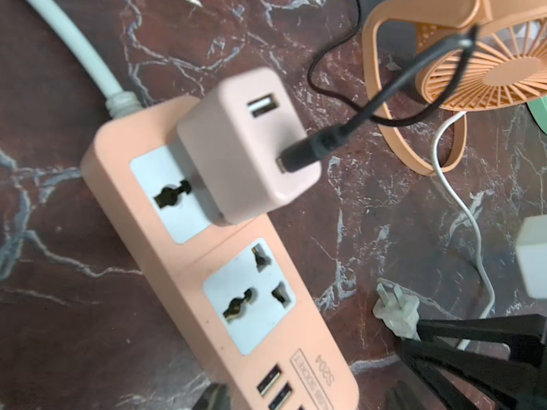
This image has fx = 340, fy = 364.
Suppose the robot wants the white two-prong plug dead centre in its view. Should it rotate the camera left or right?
right

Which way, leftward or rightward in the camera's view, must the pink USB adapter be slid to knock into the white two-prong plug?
rightward

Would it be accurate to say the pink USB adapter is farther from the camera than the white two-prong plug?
no

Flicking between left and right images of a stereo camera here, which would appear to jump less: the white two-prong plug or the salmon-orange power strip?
the white two-prong plug

